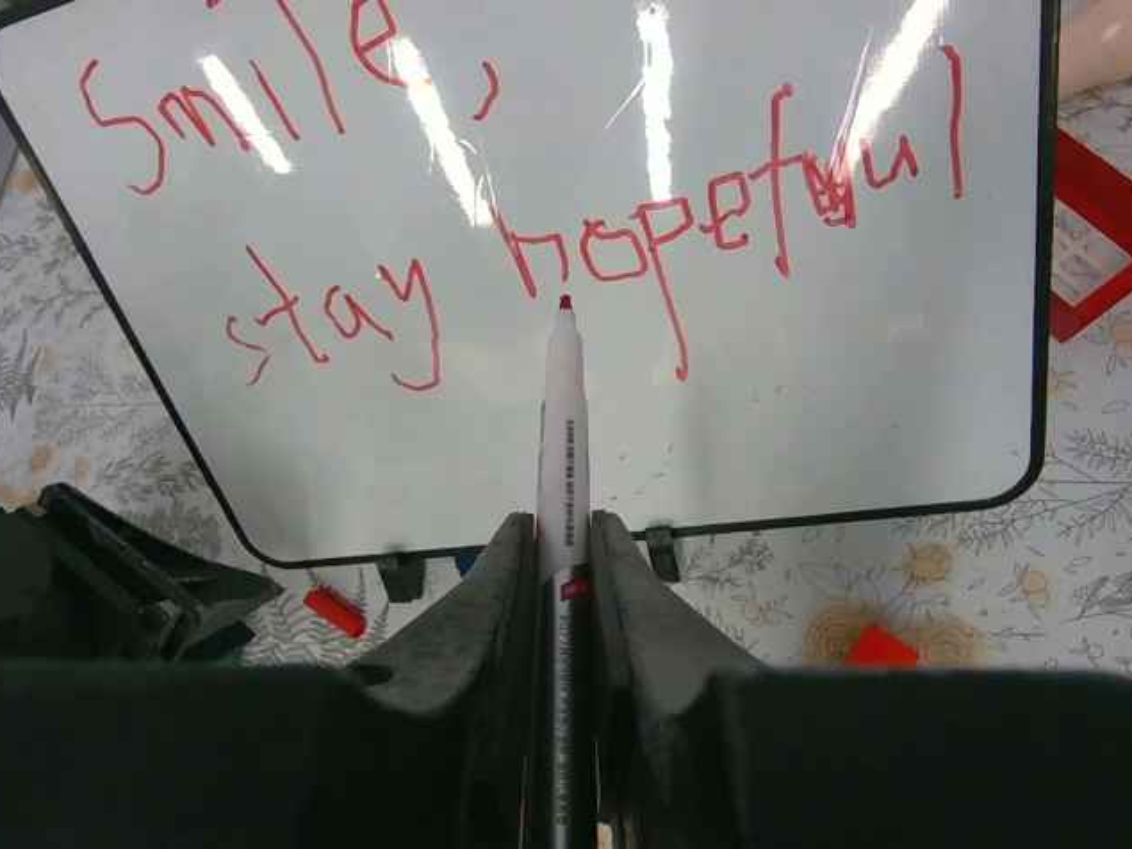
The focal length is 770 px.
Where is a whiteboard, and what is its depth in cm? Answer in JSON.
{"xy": [346, 173], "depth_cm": 32.6}
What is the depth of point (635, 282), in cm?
32.5
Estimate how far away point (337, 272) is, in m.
0.350
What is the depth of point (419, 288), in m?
0.346
